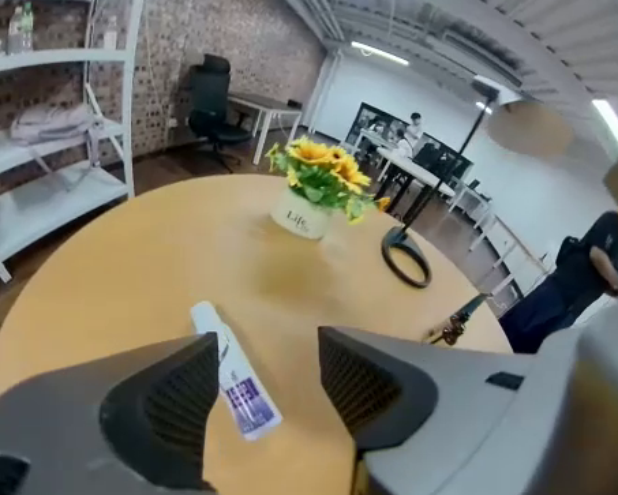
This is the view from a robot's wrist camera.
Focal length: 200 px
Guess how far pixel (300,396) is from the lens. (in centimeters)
The depth is 21.2 cm.
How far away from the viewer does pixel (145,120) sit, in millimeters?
About 1297 mm from the camera.
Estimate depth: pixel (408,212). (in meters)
It's about 2.383 m away.
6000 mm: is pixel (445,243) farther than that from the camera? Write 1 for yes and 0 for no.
0
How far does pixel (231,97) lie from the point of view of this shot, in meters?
It's roughly 1.900 m from the lens.
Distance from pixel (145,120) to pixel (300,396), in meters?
About 2.262 m, straight-line.
